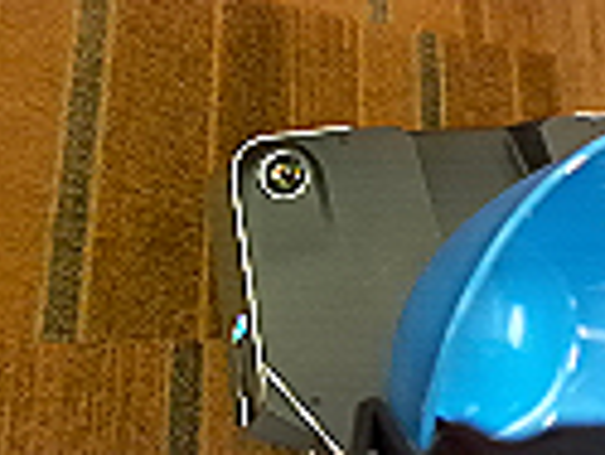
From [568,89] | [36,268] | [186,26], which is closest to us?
[36,268]

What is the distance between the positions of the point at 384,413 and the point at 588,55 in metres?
1.223

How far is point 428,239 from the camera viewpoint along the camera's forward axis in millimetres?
495

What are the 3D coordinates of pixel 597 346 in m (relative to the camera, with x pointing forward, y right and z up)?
(0.177, 0.121, -0.049)

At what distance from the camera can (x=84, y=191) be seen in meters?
0.718

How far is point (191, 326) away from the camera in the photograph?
2.353ft

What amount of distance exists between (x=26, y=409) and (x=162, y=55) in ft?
1.987

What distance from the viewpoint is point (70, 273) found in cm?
69.3

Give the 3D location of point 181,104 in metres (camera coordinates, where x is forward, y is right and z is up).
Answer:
(0.775, -0.211, 0.217)

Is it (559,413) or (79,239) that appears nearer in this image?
(559,413)

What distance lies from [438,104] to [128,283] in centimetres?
68.9

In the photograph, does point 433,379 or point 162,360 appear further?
point 162,360

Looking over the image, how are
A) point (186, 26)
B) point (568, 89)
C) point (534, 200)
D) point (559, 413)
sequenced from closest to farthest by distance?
point (534, 200)
point (559, 413)
point (186, 26)
point (568, 89)

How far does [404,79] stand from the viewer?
2.947ft

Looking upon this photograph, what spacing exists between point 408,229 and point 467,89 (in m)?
0.580

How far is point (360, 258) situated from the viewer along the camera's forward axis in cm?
47.5

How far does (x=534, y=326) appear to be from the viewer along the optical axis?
0.176 metres

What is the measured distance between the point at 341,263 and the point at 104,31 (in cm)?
61.5

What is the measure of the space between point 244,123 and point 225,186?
0.340 m

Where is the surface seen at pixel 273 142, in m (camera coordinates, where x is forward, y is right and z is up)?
(0.495, -0.032, 0.095)

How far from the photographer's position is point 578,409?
173mm

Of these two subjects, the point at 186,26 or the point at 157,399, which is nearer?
the point at 157,399

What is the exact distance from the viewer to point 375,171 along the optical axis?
510 mm
